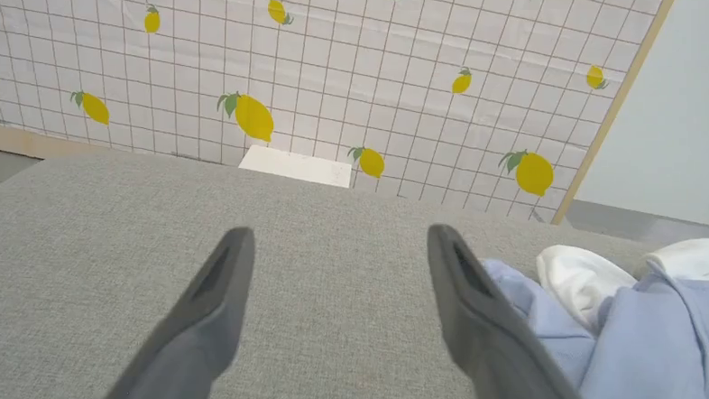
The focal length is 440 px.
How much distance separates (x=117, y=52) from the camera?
2.742ft

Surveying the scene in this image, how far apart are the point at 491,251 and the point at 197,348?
0.323m

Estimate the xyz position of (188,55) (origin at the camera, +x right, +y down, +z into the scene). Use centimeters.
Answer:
(-32.2, -28.1, 83.5)

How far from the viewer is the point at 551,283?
311 millimetres

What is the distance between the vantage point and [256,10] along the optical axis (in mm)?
788

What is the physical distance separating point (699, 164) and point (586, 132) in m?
0.458

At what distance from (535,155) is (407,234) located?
654 mm

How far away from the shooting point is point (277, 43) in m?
0.820

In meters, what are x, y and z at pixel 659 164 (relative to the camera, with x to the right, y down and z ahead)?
(0.754, -0.086, 1.119)

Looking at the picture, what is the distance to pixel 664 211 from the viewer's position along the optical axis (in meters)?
1.188

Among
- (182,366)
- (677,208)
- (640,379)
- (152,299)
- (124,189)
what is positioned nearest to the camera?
(182,366)

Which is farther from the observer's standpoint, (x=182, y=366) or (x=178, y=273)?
(x=178, y=273)

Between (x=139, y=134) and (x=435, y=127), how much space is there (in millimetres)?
630

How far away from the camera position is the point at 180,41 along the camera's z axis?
0.821 metres

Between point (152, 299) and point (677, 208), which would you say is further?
point (677, 208)

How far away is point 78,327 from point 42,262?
6.8cm

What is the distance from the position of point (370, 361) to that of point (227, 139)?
77.1cm

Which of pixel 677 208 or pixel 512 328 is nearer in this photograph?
pixel 512 328

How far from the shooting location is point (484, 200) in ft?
3.182

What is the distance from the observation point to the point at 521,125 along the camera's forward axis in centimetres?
88.8

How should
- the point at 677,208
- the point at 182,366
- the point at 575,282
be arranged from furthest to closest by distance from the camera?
the point at 677,208 > the point at 575,282 > the point at 182,366

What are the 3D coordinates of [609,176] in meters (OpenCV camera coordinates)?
(0.642, -0.059, 1.141)

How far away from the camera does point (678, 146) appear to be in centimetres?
109.3
